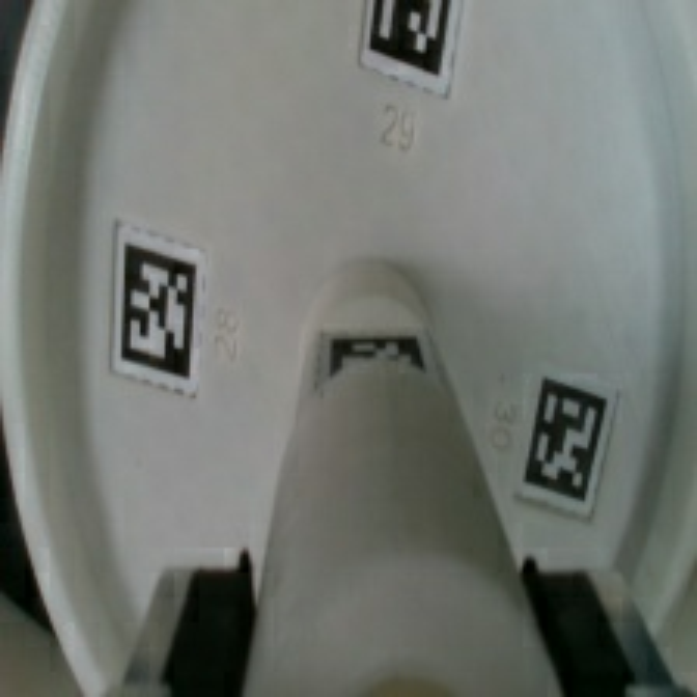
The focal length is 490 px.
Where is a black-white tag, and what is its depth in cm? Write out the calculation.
Location: (160, 281)
Edge pixels: (117, 306), (204, 309)
Size in the image = √((204 - 117)² + (309 - 306)²) = 87 px
Actual size ≈ 2.5 cm
Depth = focal length · actual size / size in the image = 490 · 2.5 / 87 = 14.1 cm
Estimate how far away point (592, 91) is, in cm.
13.7
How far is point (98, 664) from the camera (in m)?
0.151
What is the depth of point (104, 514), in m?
0.155
